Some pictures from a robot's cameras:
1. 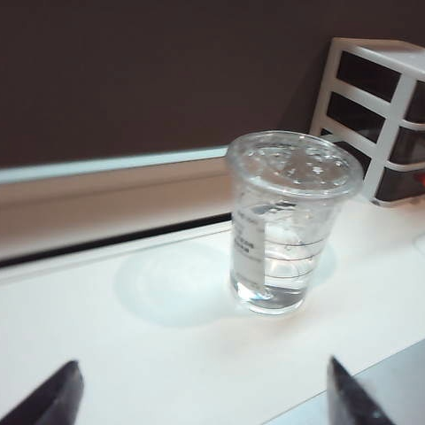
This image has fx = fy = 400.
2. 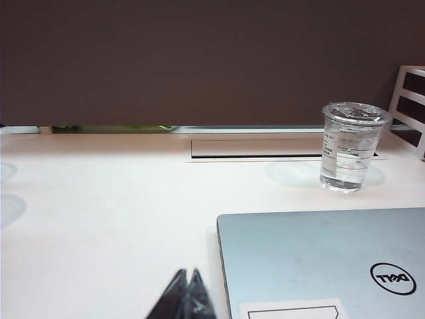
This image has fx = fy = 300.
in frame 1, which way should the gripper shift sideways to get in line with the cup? right
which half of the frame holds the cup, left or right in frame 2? right
